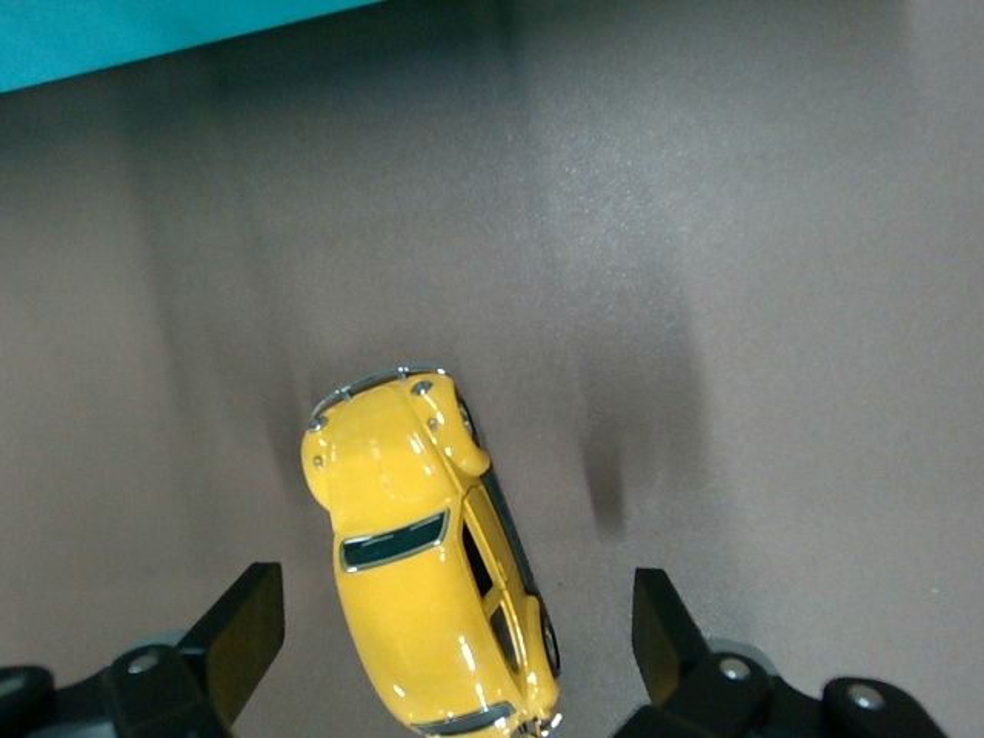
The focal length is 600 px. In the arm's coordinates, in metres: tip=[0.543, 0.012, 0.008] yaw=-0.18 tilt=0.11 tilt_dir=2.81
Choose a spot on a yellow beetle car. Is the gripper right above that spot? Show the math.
Yellow beetle car: at (446, 614)
Going straight down, the gripper lands at: (459, 600)
Gap right in the image ≈ 0.001 m
Gap up in the image ≈ 0.007 m (measured parallel to the ground, though from here the point appears below the landing spot)
Image right, in the arm's axes = (cos(yaw), sin(yaw)) = (cos(-0.18), sin(-0.18)) = (0.984, -0.179)
Image up, in the arm's axes = (-sin(yaw), cos(yaw)) = (0.179, 0.984)
Move = gap right × image right + gap up × image up = 0.001 × (0.984, -0.179) + 0.007 × (0.179, 0.984) = (0.002, 0.007) m
Goal = tip + move = (0.543, 0.012) + (0.002, 0.007) = (0.545, 0.019) m
Length of the move = √(0.002² + 0.007²) = 0.007 m
Lined up (within 0.02 m)? 0.007 < 0.02, so yes
